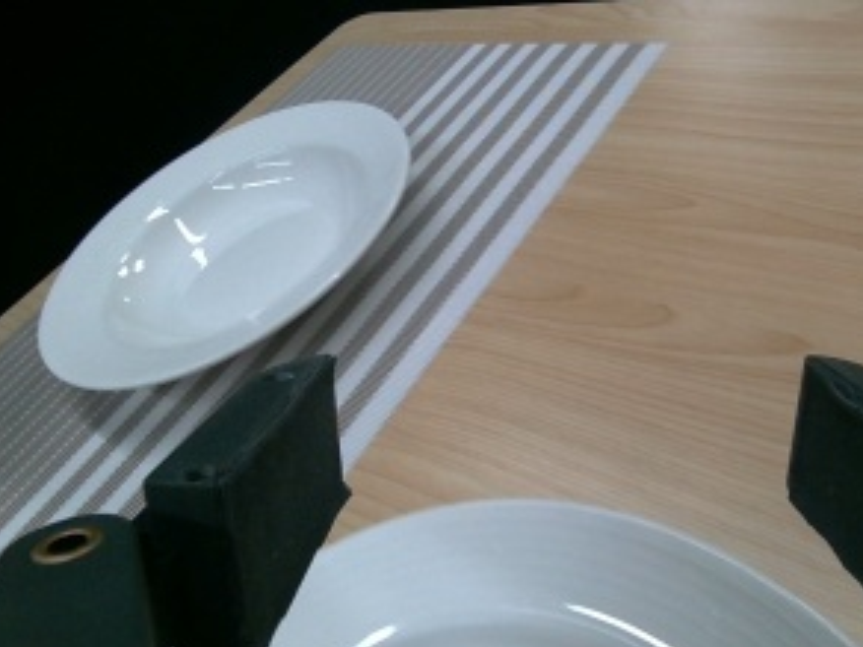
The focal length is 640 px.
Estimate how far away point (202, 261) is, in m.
0.374
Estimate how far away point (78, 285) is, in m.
0.345
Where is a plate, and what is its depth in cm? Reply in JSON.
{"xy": [240, 228], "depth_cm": 38.2}
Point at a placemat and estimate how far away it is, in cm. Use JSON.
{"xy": [45, 453], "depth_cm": 31.7}
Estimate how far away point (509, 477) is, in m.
0.226
